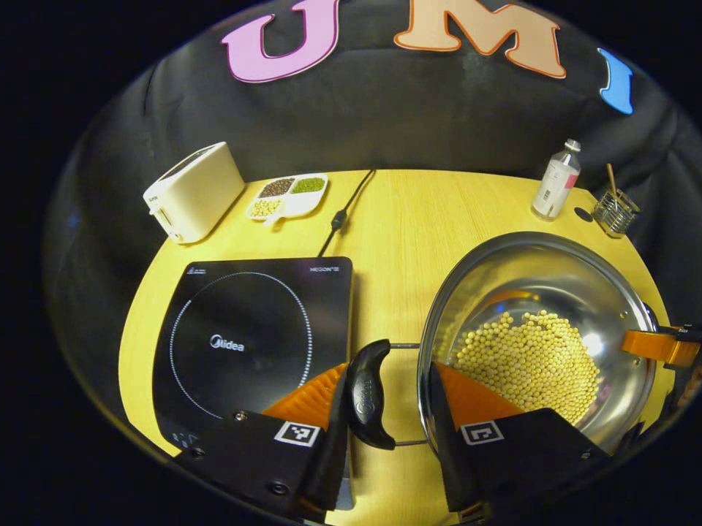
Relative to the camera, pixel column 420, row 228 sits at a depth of 34.3 cm.
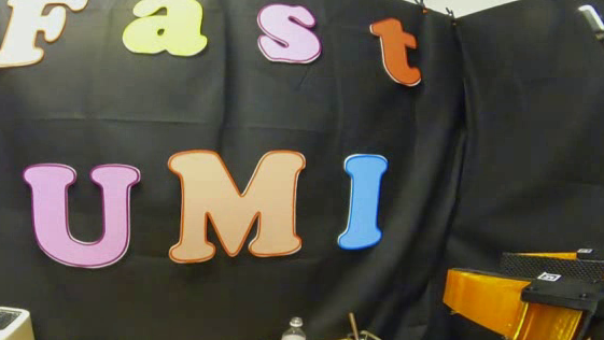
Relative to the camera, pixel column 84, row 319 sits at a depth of 66.0 cm.
